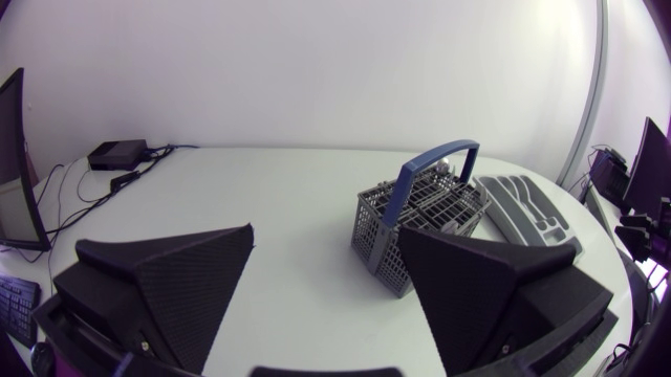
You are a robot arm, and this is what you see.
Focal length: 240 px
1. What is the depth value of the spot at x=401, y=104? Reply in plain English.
From the viewpoint of this photo, the spot at x=401, y=104 is 68.5 cm away.
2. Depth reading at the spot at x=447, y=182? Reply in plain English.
In camera coordinates, the spot at x=447, y=182 has a depth of 39.8 cm.
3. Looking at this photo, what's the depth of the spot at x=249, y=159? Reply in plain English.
Measured from the camera, the spot at x=249, y=159 is 65.8 cm away.
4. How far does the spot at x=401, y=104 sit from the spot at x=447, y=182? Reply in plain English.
A straight line from the spot at x=447, y=182 to the spot at x=401, y=104 would be 36.7 cm long.
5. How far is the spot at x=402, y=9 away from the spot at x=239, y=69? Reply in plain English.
As the crow flies, the spot at x=402, y=9 to the spot at x=239, y=69 is 48.4 cm.
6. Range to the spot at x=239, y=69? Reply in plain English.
The camera is separated from the spot at x=239, y=69 by 59.2 cm.
